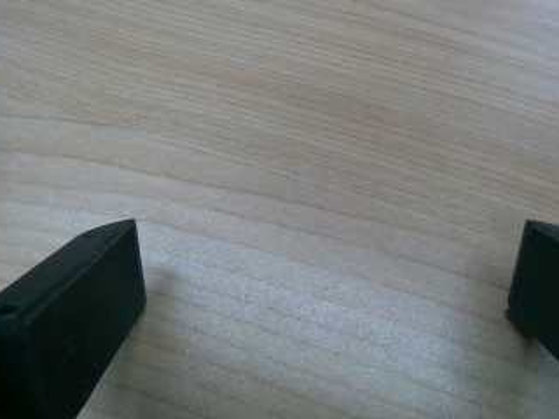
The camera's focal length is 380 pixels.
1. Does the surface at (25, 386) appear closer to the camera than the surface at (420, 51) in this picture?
yep
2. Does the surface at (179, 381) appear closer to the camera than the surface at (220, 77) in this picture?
yep
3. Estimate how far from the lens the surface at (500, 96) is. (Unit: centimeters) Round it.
12
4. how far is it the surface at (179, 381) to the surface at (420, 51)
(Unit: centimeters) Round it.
13
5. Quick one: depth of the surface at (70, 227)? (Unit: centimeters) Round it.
11
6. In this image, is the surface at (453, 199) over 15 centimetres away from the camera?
nope
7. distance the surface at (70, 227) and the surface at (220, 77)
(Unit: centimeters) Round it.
7
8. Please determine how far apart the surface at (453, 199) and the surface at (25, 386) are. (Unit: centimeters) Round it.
11
